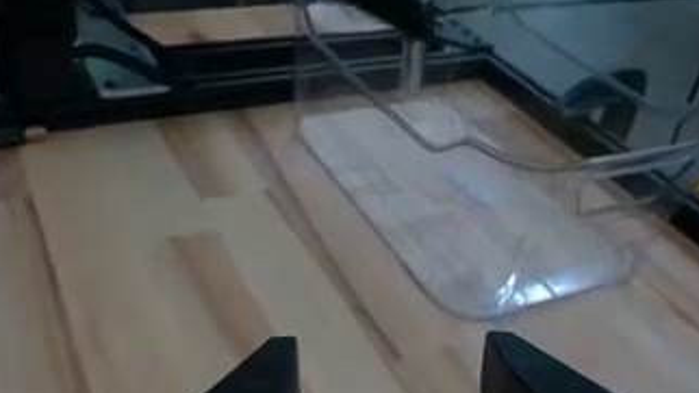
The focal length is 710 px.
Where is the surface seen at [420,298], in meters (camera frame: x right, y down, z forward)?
(0.038, 0.056, 0.388)

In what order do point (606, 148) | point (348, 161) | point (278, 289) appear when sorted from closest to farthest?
point (278, 289)
point (348, 161)
point (606, 148)

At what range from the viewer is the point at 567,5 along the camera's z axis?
338.8 centimetres

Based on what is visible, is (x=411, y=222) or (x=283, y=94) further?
(x=283, y=94)

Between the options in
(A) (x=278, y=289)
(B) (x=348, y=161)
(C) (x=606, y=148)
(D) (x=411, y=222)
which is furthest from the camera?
(C) (x=606, y=148)

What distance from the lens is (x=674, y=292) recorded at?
428mm

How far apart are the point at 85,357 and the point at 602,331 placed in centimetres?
26.9

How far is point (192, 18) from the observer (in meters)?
0.635

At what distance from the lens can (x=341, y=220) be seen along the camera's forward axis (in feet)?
1.426

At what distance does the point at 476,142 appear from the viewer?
0.539 meters

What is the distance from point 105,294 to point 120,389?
2.47 inches

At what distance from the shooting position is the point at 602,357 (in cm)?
37.2

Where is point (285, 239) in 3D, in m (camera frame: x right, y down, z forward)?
(-0.038, 0.026, 0.410)

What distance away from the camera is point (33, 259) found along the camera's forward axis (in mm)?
363

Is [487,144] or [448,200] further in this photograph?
[487,144]

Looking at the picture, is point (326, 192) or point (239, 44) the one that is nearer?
point (326, 192)

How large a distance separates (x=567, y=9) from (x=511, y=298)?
3255 millimetres

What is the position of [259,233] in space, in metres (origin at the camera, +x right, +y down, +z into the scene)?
(-0.053, 0.022, 0.410)

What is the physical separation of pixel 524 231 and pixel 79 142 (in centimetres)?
29.5

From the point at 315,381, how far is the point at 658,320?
20.6 cm

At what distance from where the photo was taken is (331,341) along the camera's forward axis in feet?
1.147

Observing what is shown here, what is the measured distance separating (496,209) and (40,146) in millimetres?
299

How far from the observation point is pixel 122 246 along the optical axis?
38.3 cm
